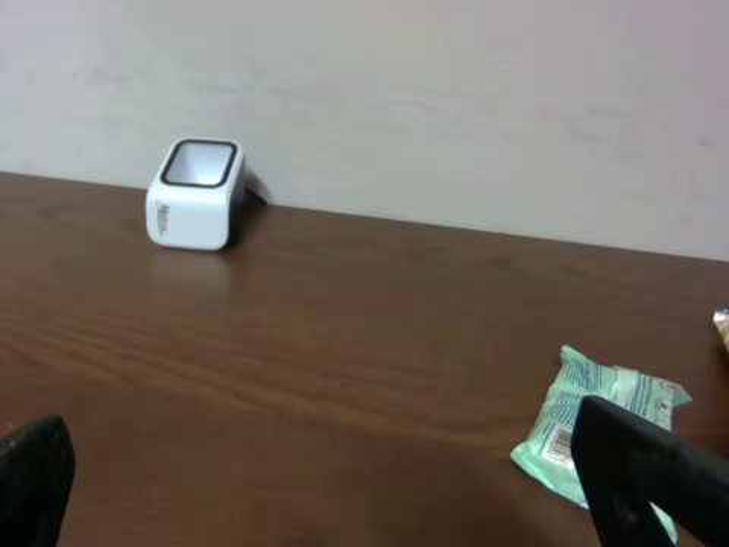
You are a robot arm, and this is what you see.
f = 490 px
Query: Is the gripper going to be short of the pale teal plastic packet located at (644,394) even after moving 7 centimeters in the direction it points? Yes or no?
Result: Yes.
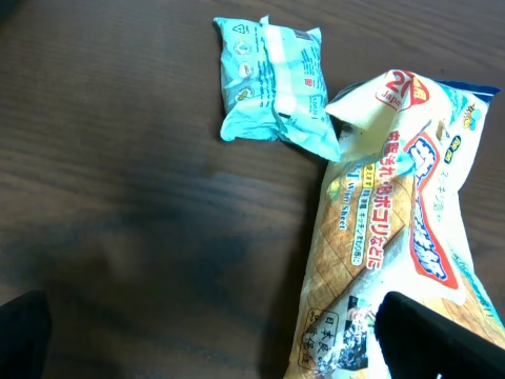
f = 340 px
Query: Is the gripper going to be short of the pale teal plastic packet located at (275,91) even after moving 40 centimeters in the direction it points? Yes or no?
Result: No.
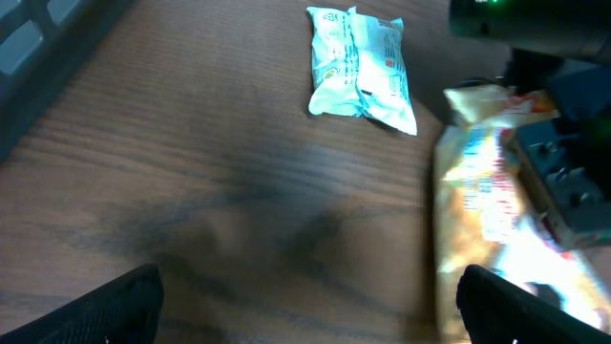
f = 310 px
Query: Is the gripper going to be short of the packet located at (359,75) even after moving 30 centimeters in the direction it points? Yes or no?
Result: No.
